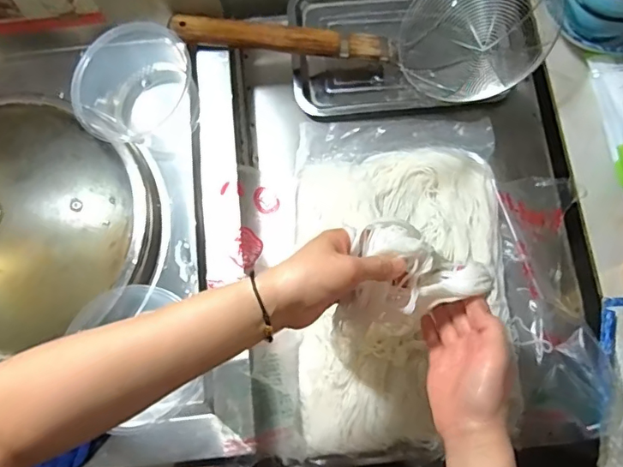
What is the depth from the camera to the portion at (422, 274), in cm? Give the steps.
Opposite edges: (355, 290), (491, 289)
Physical size across the line of sight ≈ 11.6 cm
Apparent size = √((491 - 355)² + (290 - 289)²) = 136 px
Focal length ≈ 510 px
Depth = focal length × physical size / apparent size = 510 × 11.6 / 136 = 43.5 cm
